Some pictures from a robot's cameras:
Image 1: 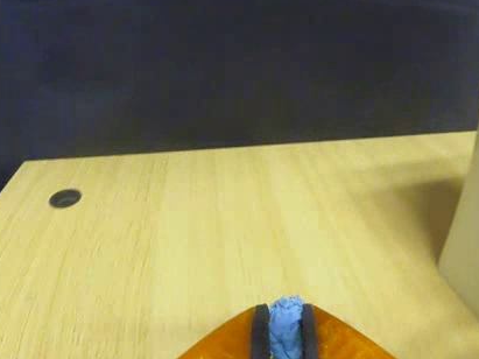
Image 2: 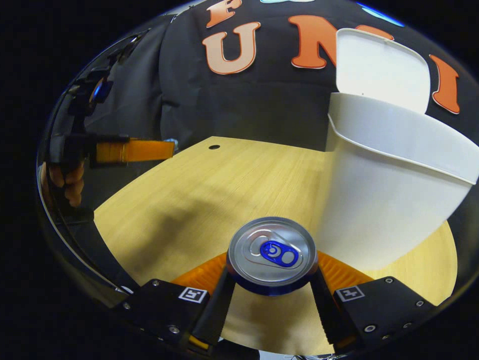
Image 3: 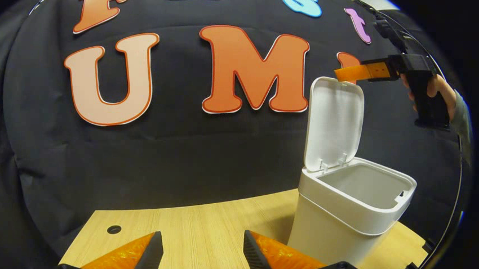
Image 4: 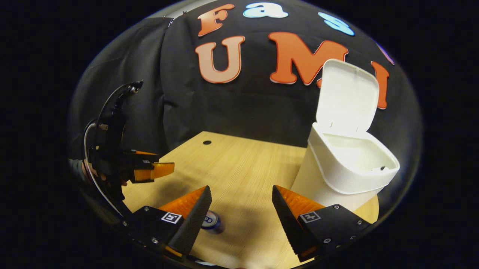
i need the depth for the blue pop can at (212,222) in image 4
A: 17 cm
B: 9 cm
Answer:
A
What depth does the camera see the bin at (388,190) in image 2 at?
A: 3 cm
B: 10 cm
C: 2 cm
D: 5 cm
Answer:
B
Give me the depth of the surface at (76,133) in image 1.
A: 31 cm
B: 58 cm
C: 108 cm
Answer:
B
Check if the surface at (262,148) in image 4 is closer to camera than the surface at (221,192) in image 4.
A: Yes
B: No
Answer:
B
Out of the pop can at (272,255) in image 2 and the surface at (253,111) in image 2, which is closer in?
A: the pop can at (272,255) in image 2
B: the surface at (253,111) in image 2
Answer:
A
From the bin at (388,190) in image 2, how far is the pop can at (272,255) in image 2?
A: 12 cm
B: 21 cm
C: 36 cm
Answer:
A
